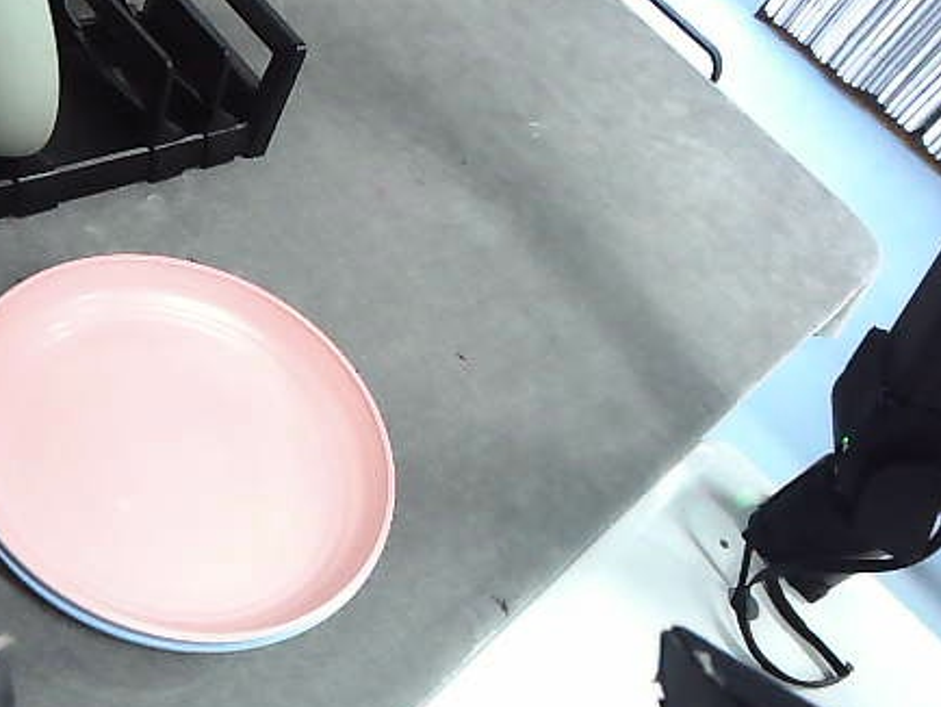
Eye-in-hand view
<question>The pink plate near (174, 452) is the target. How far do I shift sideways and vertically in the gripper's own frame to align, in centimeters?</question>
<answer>7.7 cm left, 10.2 cm down</answer>
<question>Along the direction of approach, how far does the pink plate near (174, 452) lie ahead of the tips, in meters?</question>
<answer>0.322 m</answer>
